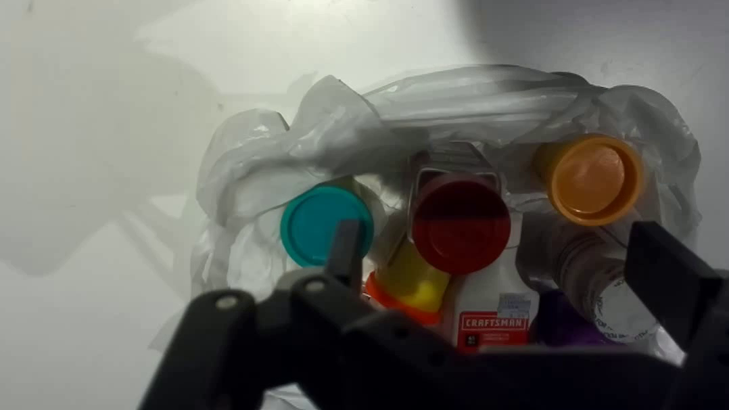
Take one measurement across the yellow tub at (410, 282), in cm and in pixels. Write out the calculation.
Physical size ≈ 4.1 cm
Edges: (386, 266), (439, 310)
Apparent size = sqrt((439 - 386)^2 + (310 - 266)^2) = 69 px
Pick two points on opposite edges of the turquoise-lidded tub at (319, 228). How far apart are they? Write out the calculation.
Physical size ≈ 4.9 cm
Edges: (280, 233), (370, 215)
Apparent size = sqrt((370 - 280)^2 + (233 - 215)^2) = 92 px
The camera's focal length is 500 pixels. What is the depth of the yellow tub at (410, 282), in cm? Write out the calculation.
Depth = focal length * physical size / apparent size = 500 * 4.1 / 69 = 29.7 cm
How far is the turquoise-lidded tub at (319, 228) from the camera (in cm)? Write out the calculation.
Depth = focal length * physical size / apparent size = 500 * 4.9 / 92 = 26.6 cm
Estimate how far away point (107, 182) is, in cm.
32.2
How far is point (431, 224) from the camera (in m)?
0.242
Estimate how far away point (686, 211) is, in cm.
27.7
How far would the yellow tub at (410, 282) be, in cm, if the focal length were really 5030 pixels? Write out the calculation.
Depth = focal length * physical size / apparent size = 5030 * 4.1 / 69 = 298.9 cm
